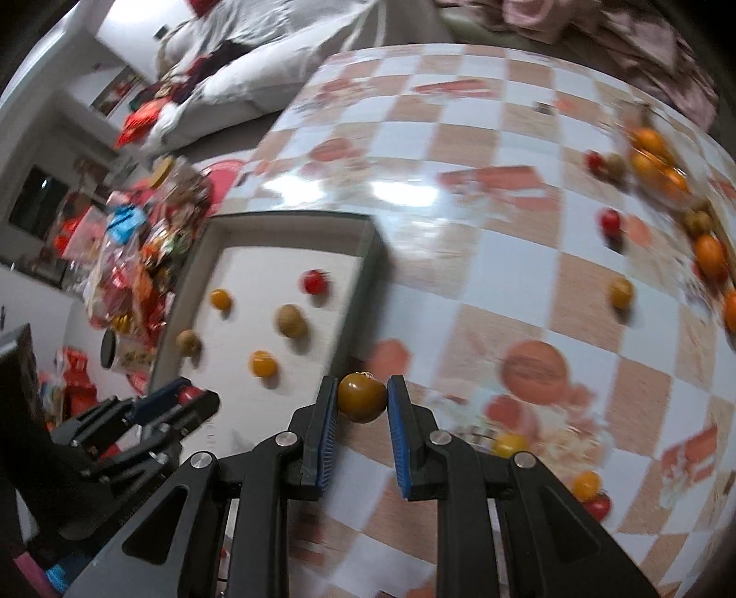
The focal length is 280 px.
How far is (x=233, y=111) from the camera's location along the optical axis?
3.769 feet

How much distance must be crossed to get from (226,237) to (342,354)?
0.218m

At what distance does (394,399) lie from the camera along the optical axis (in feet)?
0.332

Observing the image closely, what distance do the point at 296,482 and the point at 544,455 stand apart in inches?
6.53

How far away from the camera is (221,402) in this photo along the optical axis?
235 mm

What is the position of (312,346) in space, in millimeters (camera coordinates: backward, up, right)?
(-219, -26, -39)

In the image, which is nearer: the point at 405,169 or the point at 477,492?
the point at 477,492

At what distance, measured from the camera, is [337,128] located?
294 millimetres

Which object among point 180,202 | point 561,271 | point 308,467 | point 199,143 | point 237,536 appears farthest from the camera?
point 199,143

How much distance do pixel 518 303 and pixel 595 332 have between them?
0.212 ft

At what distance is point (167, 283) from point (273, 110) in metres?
1.143

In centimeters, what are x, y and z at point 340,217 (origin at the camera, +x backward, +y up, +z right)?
(-21.2, 7.5, -1.6)

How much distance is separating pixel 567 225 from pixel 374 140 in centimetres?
21.1

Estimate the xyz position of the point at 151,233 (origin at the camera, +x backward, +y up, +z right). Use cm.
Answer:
(-64.6, 23.9, -62.3)

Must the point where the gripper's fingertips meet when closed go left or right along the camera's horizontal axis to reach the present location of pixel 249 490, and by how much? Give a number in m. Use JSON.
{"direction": "left", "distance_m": 0.028}

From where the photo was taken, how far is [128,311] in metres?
0.590

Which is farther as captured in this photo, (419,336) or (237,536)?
(419,336)

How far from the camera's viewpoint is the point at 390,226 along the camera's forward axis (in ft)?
0.749

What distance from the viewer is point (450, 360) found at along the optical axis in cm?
18.4

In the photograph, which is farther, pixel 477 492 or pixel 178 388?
pixel 178 388

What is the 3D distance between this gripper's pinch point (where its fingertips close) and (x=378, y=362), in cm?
7.3

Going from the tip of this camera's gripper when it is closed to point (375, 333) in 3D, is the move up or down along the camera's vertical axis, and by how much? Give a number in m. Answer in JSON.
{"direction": "up", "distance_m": 0.022}

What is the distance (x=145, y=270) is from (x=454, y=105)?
0.704 m

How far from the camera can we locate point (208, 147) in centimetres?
154.6

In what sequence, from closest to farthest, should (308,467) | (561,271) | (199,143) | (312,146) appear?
(308,467)
(561,271)
(312,146)
(199,143)

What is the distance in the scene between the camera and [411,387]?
18.8 centimetres

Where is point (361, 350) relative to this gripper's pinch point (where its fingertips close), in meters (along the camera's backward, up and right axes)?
(-0.079, 0.010, -0.001)
